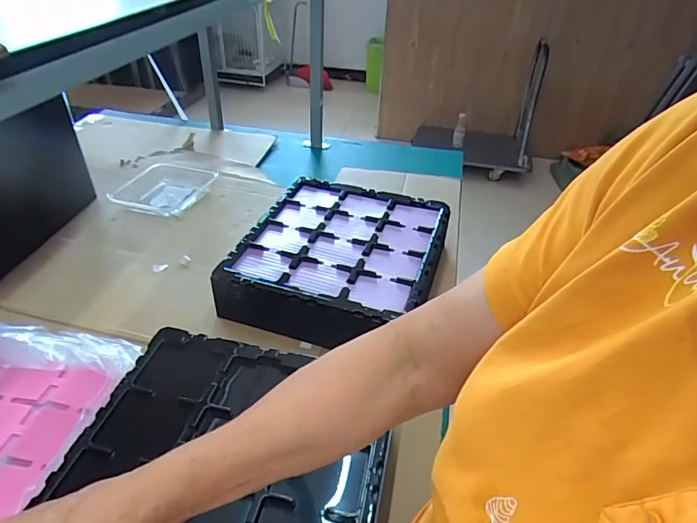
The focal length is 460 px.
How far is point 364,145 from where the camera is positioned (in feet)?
4.495

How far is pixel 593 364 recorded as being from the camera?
0.674 ft

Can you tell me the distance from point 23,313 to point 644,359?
929 millimetres

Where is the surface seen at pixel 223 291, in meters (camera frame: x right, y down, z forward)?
(-0.213, 0.050, 0.779)

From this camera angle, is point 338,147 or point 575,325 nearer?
point 575,325

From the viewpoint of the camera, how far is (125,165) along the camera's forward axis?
1230 mm

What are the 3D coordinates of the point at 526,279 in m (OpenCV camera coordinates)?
(0.106, 0.010, 0.281)

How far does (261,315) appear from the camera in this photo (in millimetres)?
779

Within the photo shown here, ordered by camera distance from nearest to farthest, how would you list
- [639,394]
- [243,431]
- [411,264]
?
[639,394]
[243,431]
[411,264]

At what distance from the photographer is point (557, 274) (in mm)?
257

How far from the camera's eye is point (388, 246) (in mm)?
854

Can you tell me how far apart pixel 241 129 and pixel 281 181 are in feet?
1.032

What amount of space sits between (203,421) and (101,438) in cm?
11.3

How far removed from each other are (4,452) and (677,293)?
754 millimetres

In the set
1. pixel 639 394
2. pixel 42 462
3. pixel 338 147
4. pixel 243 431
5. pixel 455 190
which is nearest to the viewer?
pixel 639 394

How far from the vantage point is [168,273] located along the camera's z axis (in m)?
0.918

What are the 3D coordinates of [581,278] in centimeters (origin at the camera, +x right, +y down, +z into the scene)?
(11.1, 0.8, 22.6)

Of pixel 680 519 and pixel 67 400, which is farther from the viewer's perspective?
pixel 67 400

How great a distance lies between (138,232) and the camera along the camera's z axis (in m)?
0.999

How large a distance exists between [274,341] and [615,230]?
641mm

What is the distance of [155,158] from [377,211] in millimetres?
697

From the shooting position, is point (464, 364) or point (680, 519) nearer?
point (680, 519)

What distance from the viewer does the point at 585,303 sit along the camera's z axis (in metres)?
0.225
